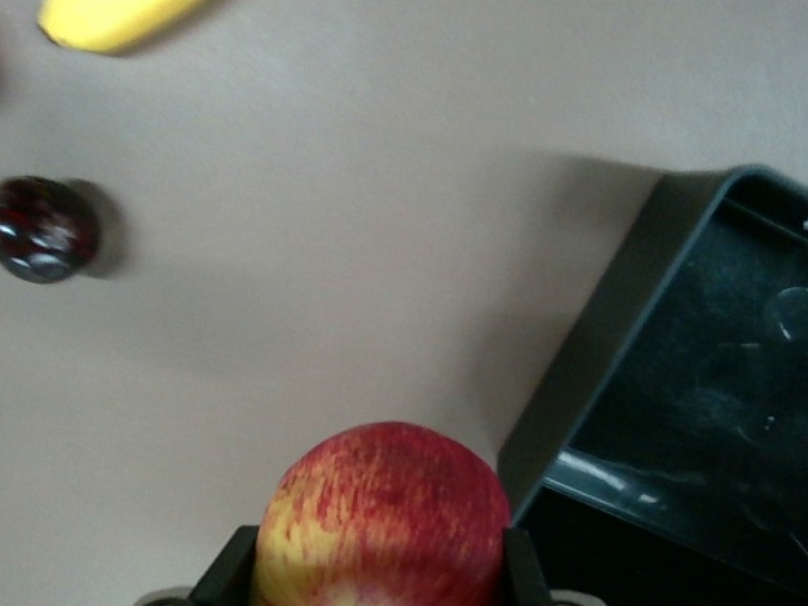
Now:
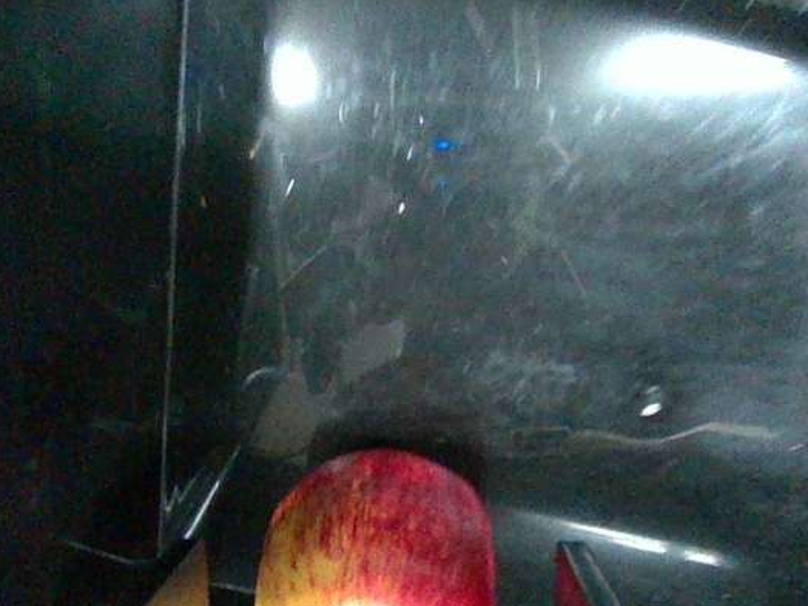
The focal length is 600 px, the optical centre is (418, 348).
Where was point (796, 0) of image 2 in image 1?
out of view
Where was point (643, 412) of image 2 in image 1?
[766, 427]
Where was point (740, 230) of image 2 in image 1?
out of view
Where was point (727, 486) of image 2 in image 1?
[791, 469]
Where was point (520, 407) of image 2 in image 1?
[712, 414]
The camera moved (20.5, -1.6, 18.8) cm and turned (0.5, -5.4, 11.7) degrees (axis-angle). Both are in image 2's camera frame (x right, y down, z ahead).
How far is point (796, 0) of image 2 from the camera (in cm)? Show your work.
Same point in image 1: out of view, so can't triangulate
Estimated depth ~ 14.2 cm
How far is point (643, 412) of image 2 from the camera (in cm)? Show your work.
Same point in image 1: (766, 427)
Lens distortion: small
Without the rotation = (766, 427) rotated by (-0.5, 5.4, -11.7) degrees = (856, 355)
Shift in x = 856 - 643 = 213 px
Pixels from centre = 856 - 418 = 438 px
Depth = (focal length * move right - pixels from centre * move ahead) / shift = (600 * 20.5 - 438 * 18.8) / 213 = (12300 - 8234.4) / 213 = 4065.6 / 213 = 19.1 cm
